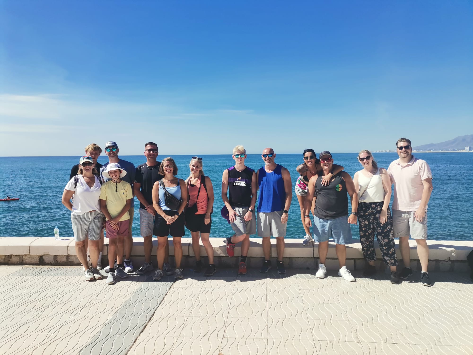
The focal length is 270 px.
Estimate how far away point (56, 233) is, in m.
6.25
